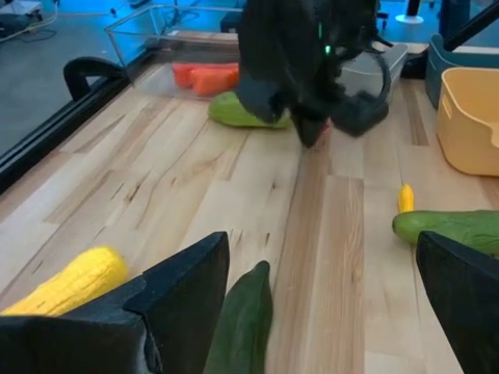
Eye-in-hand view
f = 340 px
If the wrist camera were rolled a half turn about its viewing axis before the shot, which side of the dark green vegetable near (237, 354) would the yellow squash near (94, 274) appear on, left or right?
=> Right.
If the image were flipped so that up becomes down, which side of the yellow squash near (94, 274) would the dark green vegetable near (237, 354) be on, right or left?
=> Right.
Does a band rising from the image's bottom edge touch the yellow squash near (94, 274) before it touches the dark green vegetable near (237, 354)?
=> No.
